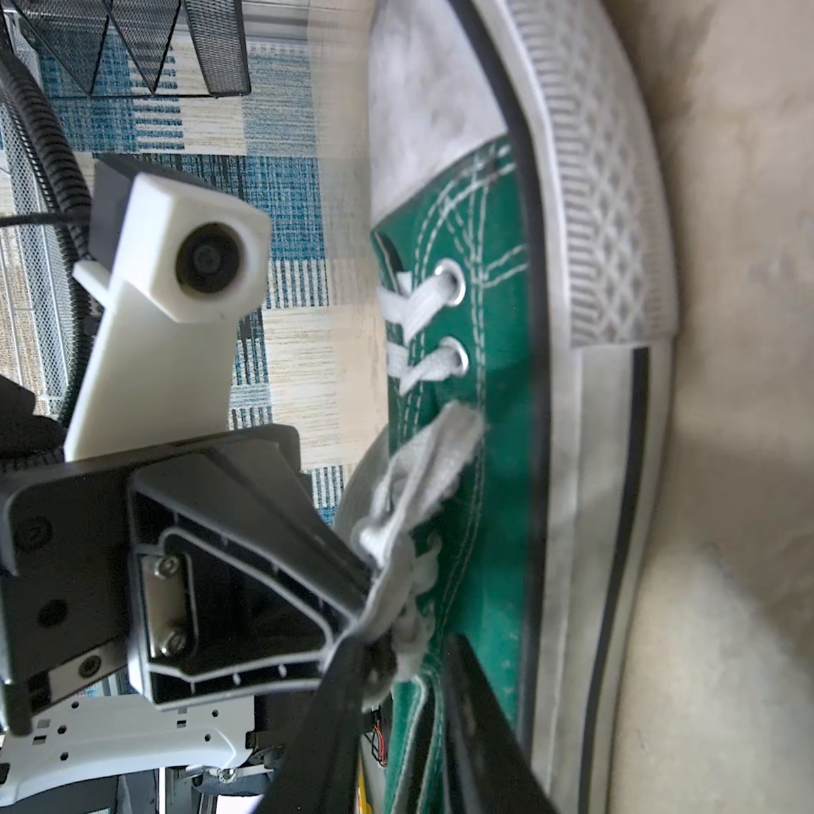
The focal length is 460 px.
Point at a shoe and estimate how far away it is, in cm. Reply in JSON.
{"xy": [520, 210], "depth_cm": 8.3}
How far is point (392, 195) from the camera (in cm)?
11.6
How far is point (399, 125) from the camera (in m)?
0.104
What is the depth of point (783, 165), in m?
0.065
